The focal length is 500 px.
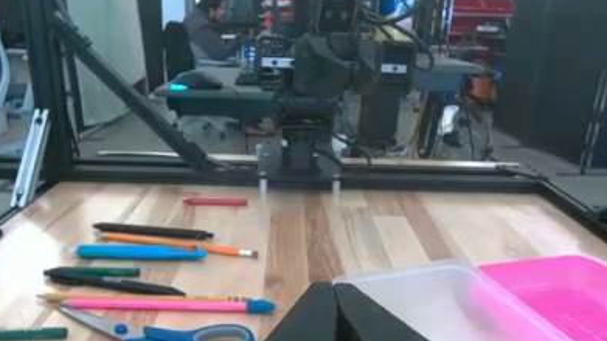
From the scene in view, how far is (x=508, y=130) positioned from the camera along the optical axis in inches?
183.55

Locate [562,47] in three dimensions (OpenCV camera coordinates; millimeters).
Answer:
(1984, -937, 4043)

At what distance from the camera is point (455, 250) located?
0.569m

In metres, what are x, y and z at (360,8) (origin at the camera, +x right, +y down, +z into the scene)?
(0.064, -0.182, 0.595)

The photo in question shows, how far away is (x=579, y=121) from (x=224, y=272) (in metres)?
4.056

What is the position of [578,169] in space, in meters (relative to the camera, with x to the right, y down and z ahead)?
(2.080, 0.002, 3.923)

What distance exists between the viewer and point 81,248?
0.509m

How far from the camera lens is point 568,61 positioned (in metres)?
3.996

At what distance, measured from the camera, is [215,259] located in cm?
52.1

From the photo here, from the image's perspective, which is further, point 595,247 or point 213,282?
point 595,247

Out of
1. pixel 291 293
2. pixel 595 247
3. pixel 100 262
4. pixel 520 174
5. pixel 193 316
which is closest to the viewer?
pixel 193 316

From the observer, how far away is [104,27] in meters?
3.866

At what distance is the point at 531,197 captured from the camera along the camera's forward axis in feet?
2.467

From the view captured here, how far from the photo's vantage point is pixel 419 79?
1.273 meters

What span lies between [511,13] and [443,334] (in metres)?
4.765

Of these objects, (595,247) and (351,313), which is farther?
(595,247)

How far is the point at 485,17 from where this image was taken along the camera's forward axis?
15.624 ft

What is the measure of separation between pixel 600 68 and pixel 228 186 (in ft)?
12.418

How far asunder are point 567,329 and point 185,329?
316mm

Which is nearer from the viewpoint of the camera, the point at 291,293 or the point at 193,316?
the point at 193,316

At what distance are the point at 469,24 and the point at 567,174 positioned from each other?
1744 mm

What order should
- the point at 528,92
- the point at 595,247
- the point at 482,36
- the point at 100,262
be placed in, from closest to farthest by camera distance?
the point at 100,262, the point at 595,247, the point at 528,92, the point at 482,36

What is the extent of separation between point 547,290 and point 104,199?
21.42 inches
